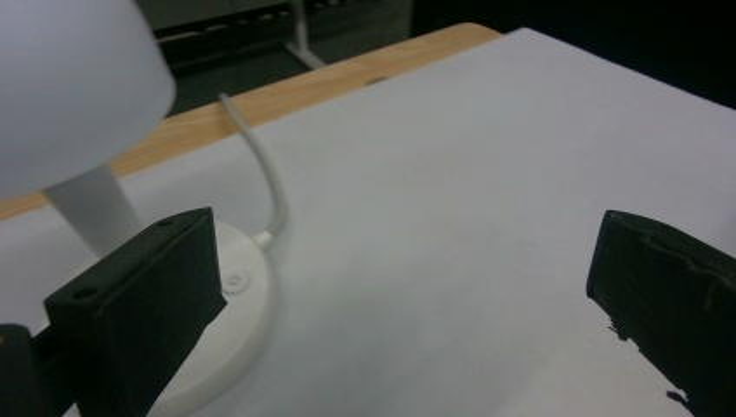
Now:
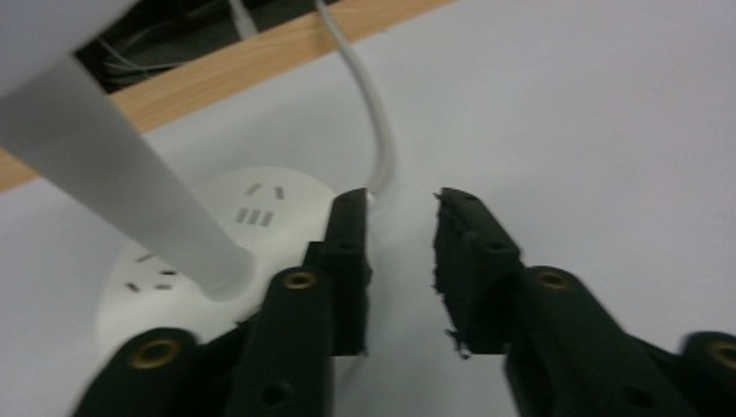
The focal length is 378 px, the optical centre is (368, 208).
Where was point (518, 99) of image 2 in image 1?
[374, 167]
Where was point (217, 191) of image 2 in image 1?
hidden
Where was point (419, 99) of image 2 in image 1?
[304, 168]
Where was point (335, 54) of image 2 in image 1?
[238, 136]
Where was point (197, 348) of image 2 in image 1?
on the gripper
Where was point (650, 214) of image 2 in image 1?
[456, 236]
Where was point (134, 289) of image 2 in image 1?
hidden
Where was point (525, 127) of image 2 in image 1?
[379, 186]
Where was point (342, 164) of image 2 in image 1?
[247, 216]
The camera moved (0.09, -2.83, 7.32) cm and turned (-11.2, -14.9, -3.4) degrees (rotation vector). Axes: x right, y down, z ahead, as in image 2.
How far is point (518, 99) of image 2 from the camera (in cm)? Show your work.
Match in image 1: (374, 167)
Lens distortion: small
With the camera's turn undone = (374, 167) rotated by (11.2, 14.9, 3.4) degrees = (483, 89)
Parallax in x = 483 − 518 = -35 px
Pixels from centre = 483 − 368 = 115 px
Depth = (focal length × move right − pixels from centre × move ahead) / parallax = (378 × 0.09 − 115 × 7.32) / (-35) = (34.02 − 841.8) / (-35) = -807.78 / (-35) = 23.1 cm
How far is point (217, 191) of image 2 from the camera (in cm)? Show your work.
Match in image 1: hidden, so can't triangulate
Depth by eye ≈ 18.0 cm
